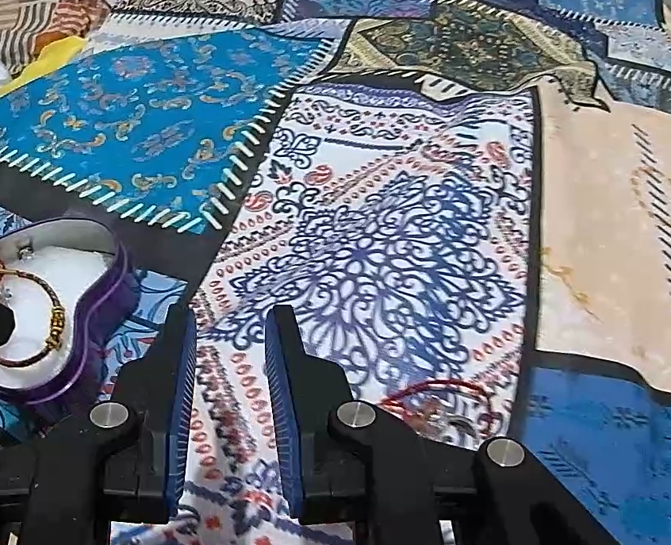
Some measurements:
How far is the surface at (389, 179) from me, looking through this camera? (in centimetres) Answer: Roughly 26.1 cm
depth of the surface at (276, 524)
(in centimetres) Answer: Roughly 14.3 cm
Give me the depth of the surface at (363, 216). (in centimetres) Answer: Roughly 23.7 cm
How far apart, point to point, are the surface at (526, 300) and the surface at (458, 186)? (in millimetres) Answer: Roughly 64 mm
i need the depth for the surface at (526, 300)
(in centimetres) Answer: Roughly 19.9 cm
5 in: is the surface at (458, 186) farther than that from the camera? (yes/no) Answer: Yes
